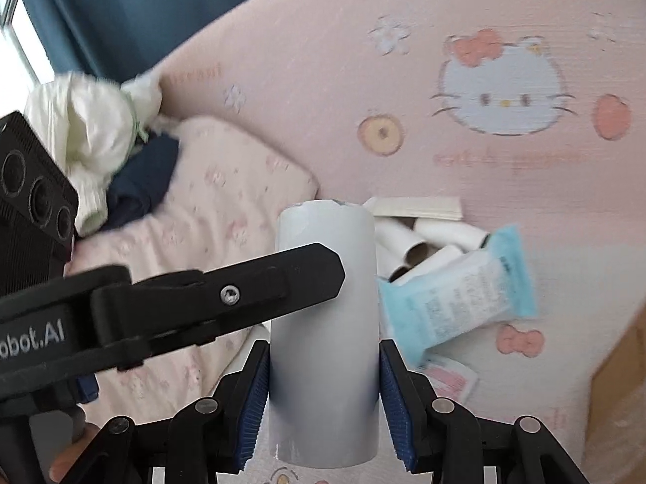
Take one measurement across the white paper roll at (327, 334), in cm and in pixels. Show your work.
Actual size: about 3.7 cm
Edges: (271, 334), (378, 334)
Size in the image = 378 - 271 = 107 px
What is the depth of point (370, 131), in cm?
41.1
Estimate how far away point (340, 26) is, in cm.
32.7
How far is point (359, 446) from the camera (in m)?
0.091
